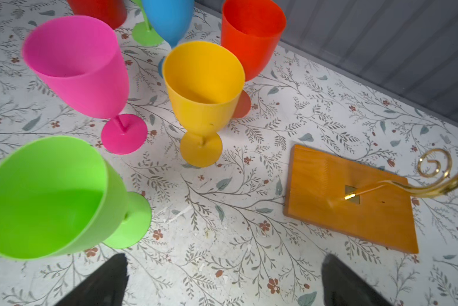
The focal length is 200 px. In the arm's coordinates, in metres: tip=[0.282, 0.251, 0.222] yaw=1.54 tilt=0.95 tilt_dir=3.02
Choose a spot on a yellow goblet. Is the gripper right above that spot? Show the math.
Yellow goblet: pixel (202, 70)
Going straight down, the gripper lands at: (205, 262)
Offset right in the image ≈ -0.015 m
Offset up in the image ≈ 0.200 m
Image right, in the arm's axes = (cos(yaw), sin(yaw)) = (cos(1.54), sin(1.54)) = (0.031, 1.000)
Image up, in the arm's axes = (-sin(yaw), cos(yaw)) = (-1.000, 0.031)
Move = offset right · image right + offset up · image up = -0.015 · (0.031, 1.000) + 0.200 · (-1.000, 0.031) = (-0.200, -0.009) m
Goal = tip + move = (0.282, 0.251) + (-0.200, -0.009) = (0.082, 0.242) m
Distance to move = √((-0.200)² + (-0.009)²) = 0.200 m
Lined up (within 0.02 m)? 0.200 ≥ 0.02, so no
